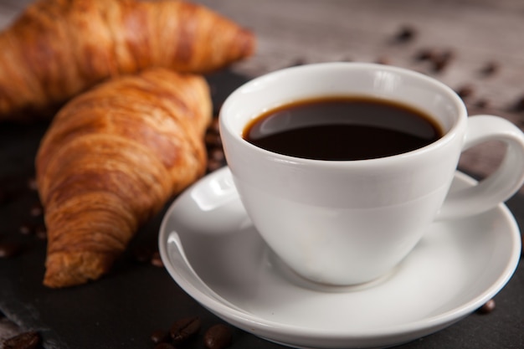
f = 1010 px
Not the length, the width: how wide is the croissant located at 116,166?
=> 2.4 inches.
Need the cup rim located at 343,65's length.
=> 3.4 inches.
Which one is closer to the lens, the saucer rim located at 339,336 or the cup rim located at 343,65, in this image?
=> The saucer rim.
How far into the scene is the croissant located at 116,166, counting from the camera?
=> 16.8 inches.
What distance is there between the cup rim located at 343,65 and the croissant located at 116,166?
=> 4.3 inches.
